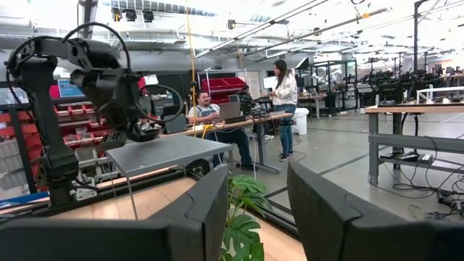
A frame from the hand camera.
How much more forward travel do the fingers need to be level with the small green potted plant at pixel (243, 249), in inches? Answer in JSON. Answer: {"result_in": 5.8}
